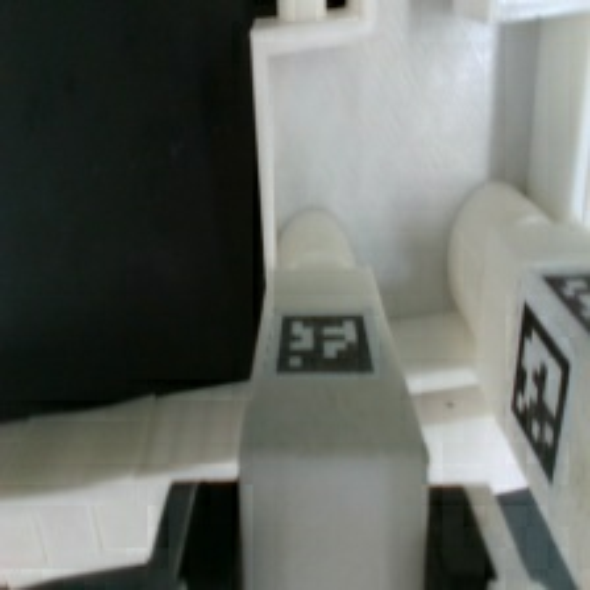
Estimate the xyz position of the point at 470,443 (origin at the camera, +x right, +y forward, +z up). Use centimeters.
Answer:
(6.1, 14.9, -3.1)

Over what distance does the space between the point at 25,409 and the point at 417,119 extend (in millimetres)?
165

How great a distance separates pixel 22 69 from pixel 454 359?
0.157m

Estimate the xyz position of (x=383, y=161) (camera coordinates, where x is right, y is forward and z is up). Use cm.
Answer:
(3.1, 15.1, 2.6)

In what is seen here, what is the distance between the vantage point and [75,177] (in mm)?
149

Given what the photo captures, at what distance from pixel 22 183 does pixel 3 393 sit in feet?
0.168

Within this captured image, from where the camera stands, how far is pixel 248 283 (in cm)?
16.1

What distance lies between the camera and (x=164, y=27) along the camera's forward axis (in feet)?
0.457

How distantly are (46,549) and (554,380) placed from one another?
0.528ft

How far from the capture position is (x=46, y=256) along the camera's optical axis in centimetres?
15.4

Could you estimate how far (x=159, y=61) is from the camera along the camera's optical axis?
14.2cm

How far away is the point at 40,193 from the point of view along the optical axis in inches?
5.87

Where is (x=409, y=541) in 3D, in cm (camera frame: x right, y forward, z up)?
(1.8, 6.8, -2.3)

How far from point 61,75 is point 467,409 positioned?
0.505 feet

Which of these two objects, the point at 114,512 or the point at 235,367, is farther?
the point at 235,367

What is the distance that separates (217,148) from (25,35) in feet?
0.214

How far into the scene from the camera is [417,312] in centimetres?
16.5

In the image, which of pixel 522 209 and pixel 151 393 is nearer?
pixel 522 209

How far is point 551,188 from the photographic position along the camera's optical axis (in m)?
0.142

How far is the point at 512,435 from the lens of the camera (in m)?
0.121
